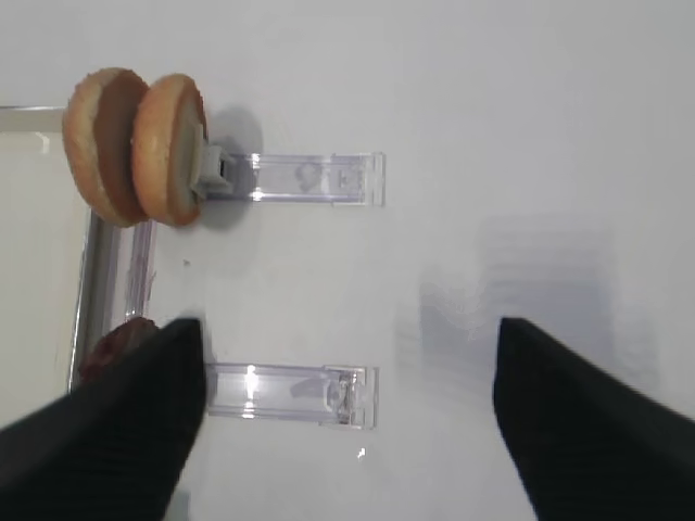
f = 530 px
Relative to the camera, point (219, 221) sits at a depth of 15.0in.
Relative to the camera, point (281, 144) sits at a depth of 15.1in.
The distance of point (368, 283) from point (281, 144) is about 4.7in.
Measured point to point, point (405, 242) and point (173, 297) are 6.6in apart.
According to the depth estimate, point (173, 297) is 14.8in from the camera.
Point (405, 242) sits 14.4in from the camera.
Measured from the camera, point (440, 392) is 13.9in away.
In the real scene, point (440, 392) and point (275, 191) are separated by 7.1in, point to point.
